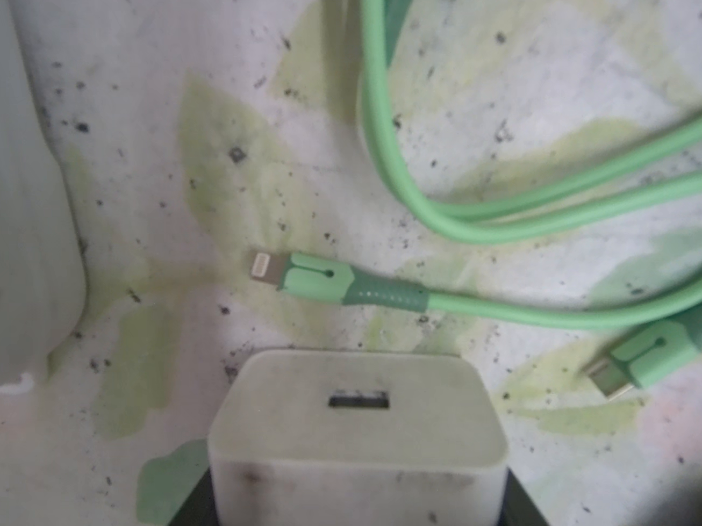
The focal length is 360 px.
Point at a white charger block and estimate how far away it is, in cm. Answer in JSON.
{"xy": [357, 446], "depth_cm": 6.3}
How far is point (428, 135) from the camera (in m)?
0.073
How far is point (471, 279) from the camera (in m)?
0.082
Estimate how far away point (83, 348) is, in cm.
9.5
